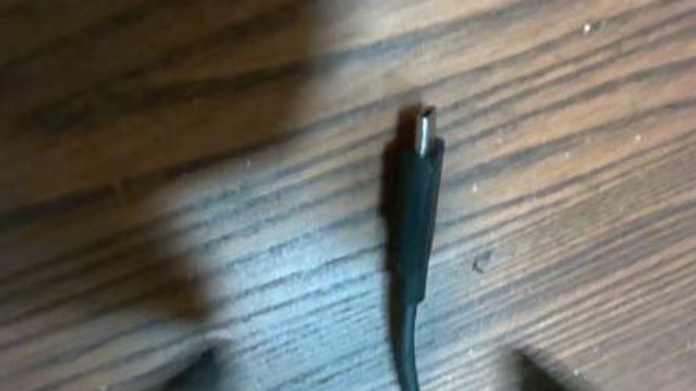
### Point (x=379, y=200) is how far from the camera?
around 10.1 centimetres

### how far away is point (x=424, y=384) from the camera in this shot
around 12.8 centimetres

### Is point (x=84, y=345) farther from the camera than point (x=668, y=295)? True or false?
false

### Can you measure point (x=424, y=384) to point (x=379, y=200)?
around 5.6 centimetres

### Between point (x=608, y=284) and point (x=2, y=365), how far is it?
around 13.7 centimetres

### How far is point (x=608, y=284) beyond point (x=173, y=174) as seen from the camera?
around 4.2 centimetres

### Point (x=2, y=365) — depth?
around 9.6 centimetres

### How far do you reckon point (x=173, y=174) is from point (x=668, y=295)?
around 13.5 centimetres

